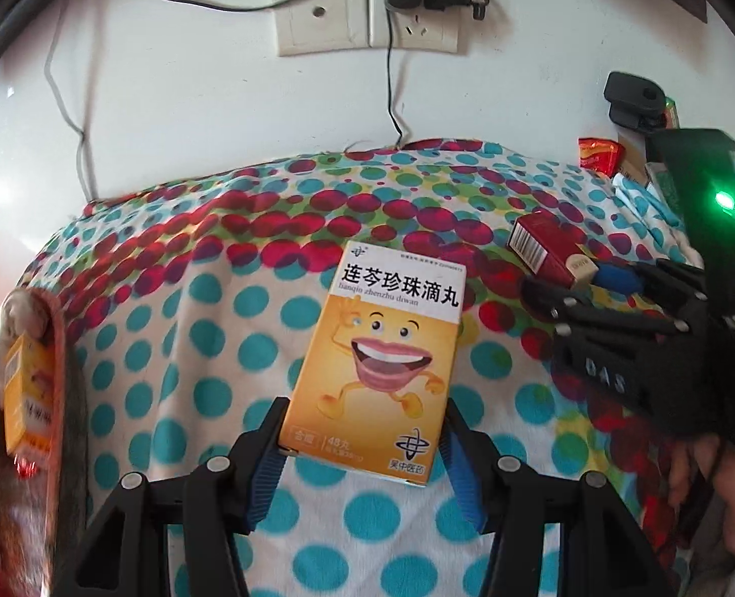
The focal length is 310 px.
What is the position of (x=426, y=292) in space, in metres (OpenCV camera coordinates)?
(0.022, -0.002, 0.116)

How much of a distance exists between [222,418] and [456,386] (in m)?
0.12

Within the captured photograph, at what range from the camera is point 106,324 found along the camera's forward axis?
178 millimetres

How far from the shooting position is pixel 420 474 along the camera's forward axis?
86 mm

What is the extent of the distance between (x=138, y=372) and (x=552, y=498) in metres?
0.22

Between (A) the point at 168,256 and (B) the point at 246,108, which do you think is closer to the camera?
(A) the point at 168,256

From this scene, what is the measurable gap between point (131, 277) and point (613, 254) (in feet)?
1.38

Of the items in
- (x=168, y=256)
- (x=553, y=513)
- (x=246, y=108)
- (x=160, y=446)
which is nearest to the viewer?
(x=553, y=513)

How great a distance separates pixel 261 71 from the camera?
0.23 metres

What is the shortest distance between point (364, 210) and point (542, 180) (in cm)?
20.5

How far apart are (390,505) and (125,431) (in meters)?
0.15

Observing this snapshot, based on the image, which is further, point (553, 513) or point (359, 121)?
point (359, 121)

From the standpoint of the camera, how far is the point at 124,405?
0.457 ft

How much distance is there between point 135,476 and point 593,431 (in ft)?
0.67

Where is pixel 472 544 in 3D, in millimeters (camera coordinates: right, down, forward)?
(47, 107, 100)

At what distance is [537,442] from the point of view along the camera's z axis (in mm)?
127

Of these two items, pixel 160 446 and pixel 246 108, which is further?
pixel 246 108

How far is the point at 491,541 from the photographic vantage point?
99mm

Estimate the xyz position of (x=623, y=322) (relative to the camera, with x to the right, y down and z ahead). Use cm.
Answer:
(11.5, 0.8, 10.4)

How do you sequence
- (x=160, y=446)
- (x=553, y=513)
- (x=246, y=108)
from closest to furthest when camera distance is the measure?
(x=553, y=513)
(x=160, y=446)
(x=246, y=108)

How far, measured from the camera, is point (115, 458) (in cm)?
11.7

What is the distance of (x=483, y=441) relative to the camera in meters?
0.09

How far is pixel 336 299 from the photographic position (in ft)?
0.38
